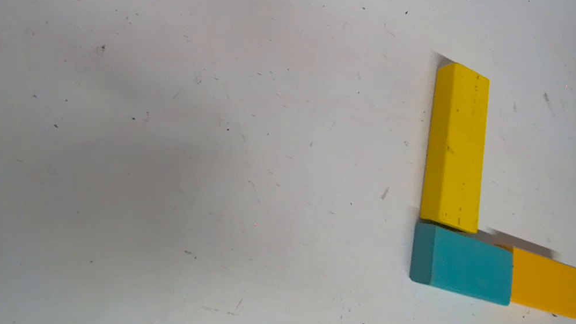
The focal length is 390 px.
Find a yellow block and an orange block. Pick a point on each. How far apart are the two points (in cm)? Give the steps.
Yellow block: pixel (461, 103), depth ≈ 23.0 cm
Orange block: pixel (546, 281), depth ≈ 23.3 cm
Difference in the image plane ≈ 11.3 cm
Depth difference = 23.3 − 23.0 = 0.3 cm
Distance = √(difference in the image plane² + depth difference²) = √(11.3² + 0.3²) = 11.3 cm
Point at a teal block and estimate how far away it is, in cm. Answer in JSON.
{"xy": [461, 264], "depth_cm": 20.8}
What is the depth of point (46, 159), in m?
0.15
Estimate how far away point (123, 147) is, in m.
0.17
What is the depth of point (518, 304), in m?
0.24
